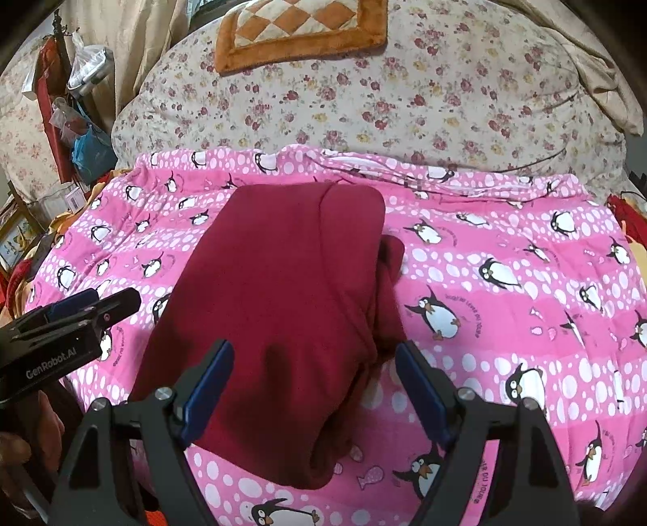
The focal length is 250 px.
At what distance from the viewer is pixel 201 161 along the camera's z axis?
47.8 centimetres

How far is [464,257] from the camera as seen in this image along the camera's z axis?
10.08 inches

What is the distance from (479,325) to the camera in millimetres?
184

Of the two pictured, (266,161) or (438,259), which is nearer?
(438,259)

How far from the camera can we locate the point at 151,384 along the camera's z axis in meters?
0.152

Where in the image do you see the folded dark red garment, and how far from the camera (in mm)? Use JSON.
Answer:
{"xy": [283, 307], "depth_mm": 163}

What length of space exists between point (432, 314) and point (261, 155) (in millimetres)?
394

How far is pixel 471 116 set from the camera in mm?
324

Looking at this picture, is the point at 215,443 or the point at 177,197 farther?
the point at 177,197

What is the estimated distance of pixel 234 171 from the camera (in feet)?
1.518

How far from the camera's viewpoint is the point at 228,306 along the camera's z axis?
0.574 ft

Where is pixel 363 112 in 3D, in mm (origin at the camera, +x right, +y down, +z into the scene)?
(96, -308, 386)

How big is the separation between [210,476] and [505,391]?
0.801ft

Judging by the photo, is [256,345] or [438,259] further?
[438,259]

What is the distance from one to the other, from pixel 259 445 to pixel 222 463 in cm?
7.3

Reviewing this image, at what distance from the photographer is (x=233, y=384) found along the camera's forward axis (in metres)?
0.140

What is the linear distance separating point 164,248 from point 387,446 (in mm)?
403

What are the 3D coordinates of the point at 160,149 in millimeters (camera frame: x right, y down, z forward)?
(-427, -355, 533)
